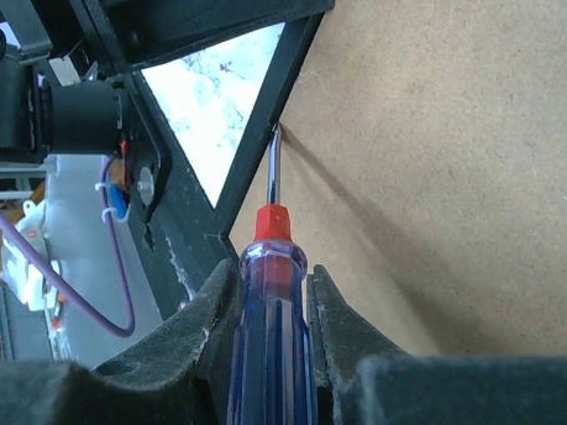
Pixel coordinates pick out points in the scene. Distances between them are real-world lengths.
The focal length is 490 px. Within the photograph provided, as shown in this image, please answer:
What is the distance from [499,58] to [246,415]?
0.107 metres

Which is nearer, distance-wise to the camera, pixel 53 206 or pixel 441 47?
pixel 441 47

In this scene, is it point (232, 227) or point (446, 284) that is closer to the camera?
point (446, 284)

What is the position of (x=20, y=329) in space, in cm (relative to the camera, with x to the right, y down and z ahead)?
(-109.7, 48.7, 204.8)

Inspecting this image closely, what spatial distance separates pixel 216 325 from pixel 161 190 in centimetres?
28.2

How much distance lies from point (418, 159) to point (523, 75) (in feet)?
0.133

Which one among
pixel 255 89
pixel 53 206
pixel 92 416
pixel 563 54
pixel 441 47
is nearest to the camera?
pixel 92 416

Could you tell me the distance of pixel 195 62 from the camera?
0.308 meters

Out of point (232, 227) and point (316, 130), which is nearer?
point (316, 130)

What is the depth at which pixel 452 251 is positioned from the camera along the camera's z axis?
0.468 ft

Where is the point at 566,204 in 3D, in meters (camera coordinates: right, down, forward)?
(0.068, -0.002, 0.114)

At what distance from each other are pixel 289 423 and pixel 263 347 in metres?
0.019

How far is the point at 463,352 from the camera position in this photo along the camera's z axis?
0.142m

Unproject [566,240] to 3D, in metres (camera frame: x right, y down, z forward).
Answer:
(0.069, 0.007, 0.114)

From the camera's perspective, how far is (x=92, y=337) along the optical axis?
2.015 ft

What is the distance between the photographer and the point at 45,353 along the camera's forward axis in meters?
2.013

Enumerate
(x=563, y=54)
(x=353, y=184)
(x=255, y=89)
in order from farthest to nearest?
1. (x=255, y=89)
2. (x=353, y=184)
3. (x=563, y=54)

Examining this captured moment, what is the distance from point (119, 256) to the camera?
0.464m

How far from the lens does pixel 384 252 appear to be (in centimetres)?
16.6

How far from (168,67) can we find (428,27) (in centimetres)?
24.3

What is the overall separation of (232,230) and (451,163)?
15.2 centimetres

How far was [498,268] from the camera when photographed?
130mm

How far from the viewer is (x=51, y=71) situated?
0.159 metres
